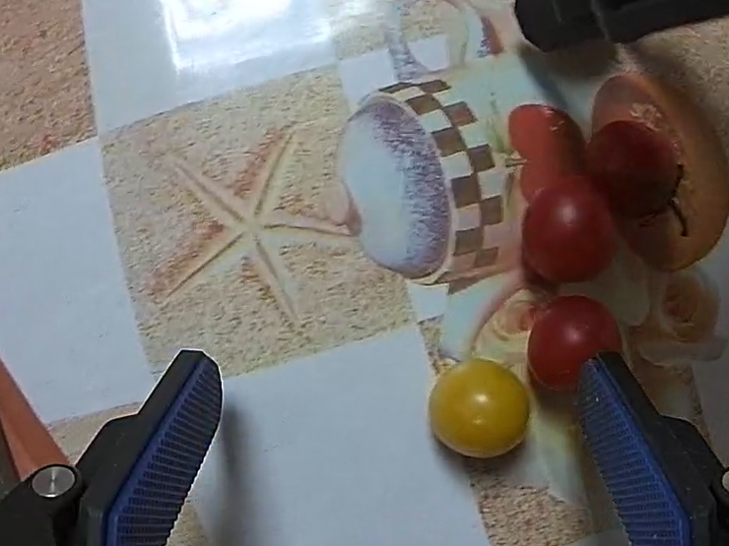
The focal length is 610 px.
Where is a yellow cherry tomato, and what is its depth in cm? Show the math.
Pixel: (479, 406)
Edges: (427, 401), (530, 415)
Size in pixels = sqrt((530 - 427)^2 + (415 - 401)^2) = 104 px
Physical size: about 2.2 cm
Distance = focal length * physical size / size in pixels = 610 * 2.2 / 104 = 12.9 cm
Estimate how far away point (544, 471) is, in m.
0.13
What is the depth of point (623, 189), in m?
0.13
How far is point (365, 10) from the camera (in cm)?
15.1
